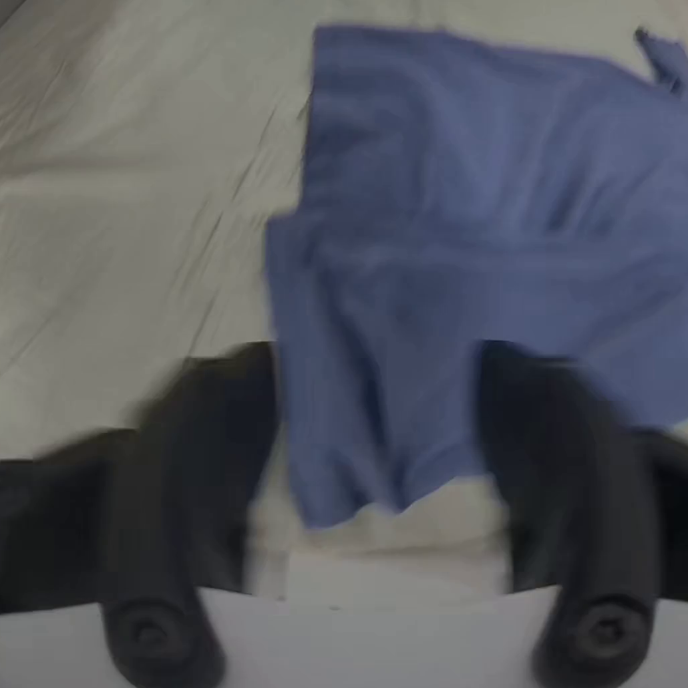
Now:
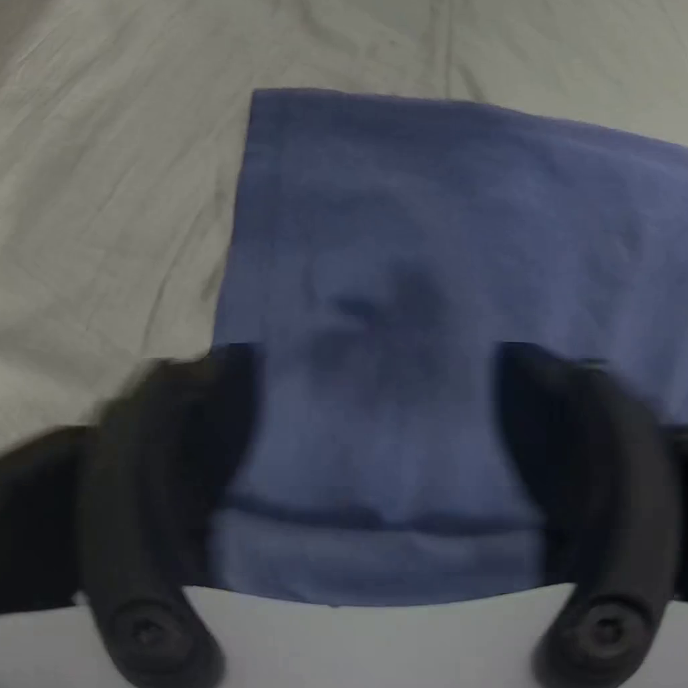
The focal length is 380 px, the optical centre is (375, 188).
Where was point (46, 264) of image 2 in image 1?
[183, 115]
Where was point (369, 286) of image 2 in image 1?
[396, 113]
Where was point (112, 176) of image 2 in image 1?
[228, 69]
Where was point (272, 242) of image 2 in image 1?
[338, 95]
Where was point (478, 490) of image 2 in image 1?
[475, 222]
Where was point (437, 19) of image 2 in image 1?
out of view
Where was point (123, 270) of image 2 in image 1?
[245, 112]
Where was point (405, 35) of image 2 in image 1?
[402, 1]
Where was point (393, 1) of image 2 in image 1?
out of view
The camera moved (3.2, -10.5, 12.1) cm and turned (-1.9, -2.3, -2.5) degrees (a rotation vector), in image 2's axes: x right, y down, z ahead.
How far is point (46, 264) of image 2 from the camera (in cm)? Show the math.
Same point in image 1: (183, 115)
Lens distortion: too large to triangulate
Depth by eye ≈ 13.8 cm
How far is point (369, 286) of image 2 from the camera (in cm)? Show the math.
Same point in image 1: (396, 113)
Lens distortion: small
With the camera's turn undone = (396, 113) rotated by (1.9, 2.3, 2.5) degrees = (415, 101)
Disparity in y = 101 - 286 = -185 px
Pixels from centre = 101 - 188 = -87 px
Depth = (focal length × move down - pixels from centre × move ahead) / disparity = (380 × (-10.5) - (-87) × 12.1) / (-185) = (-3990 - (-1052.7)) / (-185) = -2937.3 / (-185) = 15.9 cm
